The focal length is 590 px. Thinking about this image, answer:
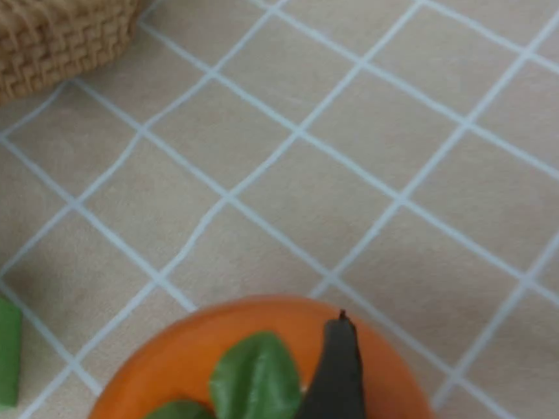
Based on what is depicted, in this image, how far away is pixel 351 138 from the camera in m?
0.232

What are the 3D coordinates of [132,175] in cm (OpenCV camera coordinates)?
(-6.0, -1.4, 23.8)

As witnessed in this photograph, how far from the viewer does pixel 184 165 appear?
23.7 centimetres

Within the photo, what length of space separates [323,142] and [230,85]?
0.166 feet

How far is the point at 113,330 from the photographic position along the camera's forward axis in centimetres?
20.9

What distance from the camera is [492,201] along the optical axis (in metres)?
0.211

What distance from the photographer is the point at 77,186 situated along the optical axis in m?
0.239

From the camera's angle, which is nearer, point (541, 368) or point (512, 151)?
point (541, 368)

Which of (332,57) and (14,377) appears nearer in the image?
(14,377)

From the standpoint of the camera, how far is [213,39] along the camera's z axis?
266mm

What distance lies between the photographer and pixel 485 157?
8.65 inches

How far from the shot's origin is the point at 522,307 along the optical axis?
0.631 ft

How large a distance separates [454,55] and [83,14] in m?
0.145

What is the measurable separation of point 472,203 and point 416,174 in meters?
0.023

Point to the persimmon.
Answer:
[208, 372]

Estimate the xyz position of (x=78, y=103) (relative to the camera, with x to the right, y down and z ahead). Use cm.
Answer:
(-8.8, -4.7, 26.0)

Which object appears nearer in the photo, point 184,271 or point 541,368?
point 541,368

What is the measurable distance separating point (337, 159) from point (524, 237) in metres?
0.072
